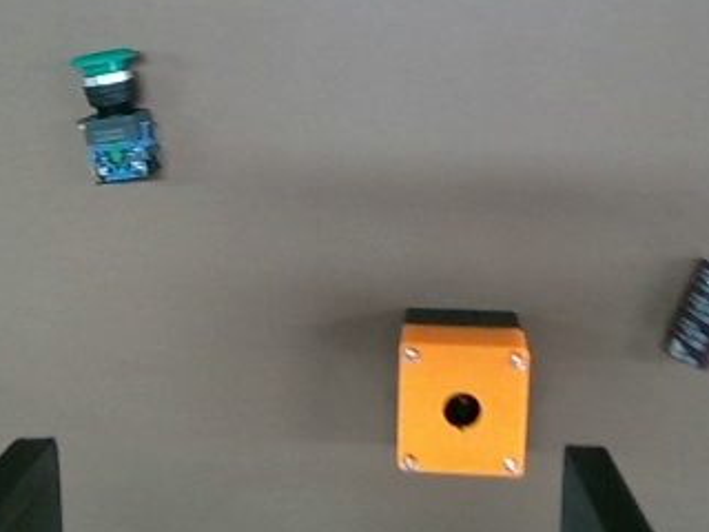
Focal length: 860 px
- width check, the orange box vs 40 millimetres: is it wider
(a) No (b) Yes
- (b) Yes
